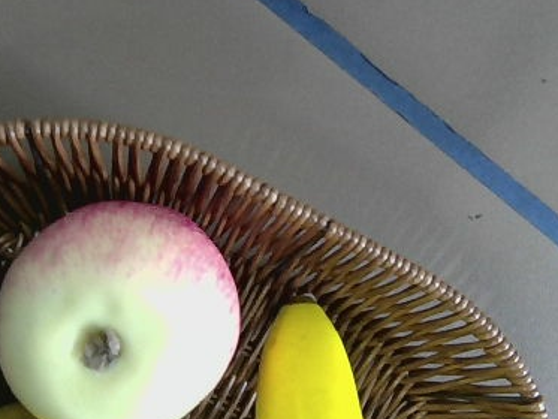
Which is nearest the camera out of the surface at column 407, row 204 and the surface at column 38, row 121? The surface at column 38, row 121
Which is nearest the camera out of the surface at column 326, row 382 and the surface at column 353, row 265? The surface at column 326, row 382
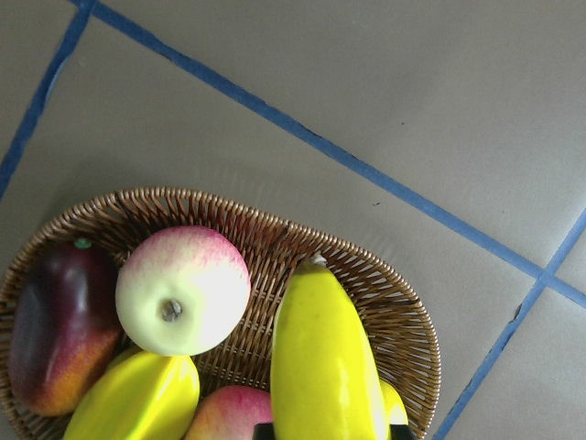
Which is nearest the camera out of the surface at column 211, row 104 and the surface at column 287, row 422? The surface at column 287, row 422
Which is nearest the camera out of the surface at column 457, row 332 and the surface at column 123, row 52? The surface at column 123, row 52
